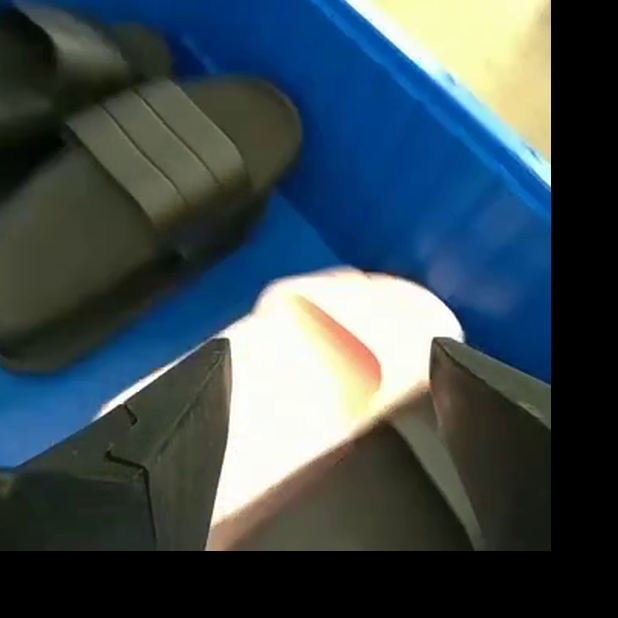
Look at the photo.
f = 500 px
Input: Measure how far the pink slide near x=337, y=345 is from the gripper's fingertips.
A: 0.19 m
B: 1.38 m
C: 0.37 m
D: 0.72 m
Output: A
